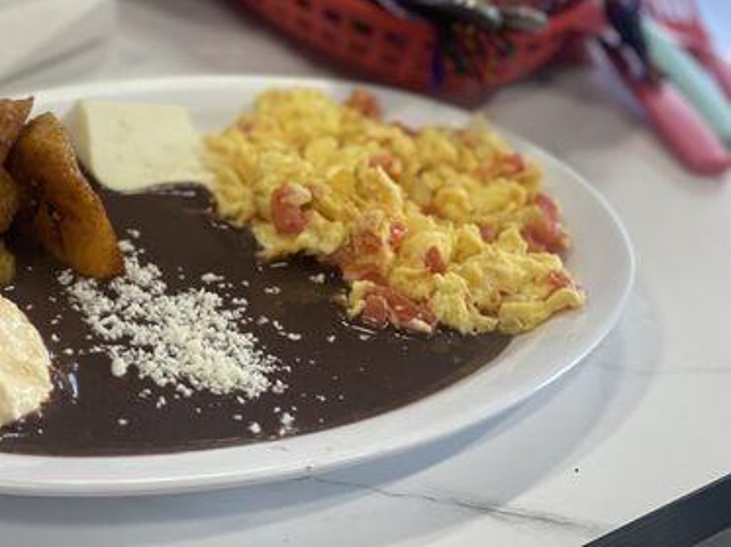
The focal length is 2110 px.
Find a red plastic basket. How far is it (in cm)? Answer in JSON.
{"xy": [365, 20], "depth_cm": 90.7}
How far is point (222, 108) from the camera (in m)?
0.856
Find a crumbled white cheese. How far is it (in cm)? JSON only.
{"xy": [173, 334], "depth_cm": 71.5}
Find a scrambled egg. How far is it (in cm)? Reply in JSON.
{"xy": [398, 210], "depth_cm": 77.1}
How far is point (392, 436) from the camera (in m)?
0.676
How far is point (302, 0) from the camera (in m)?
0.933
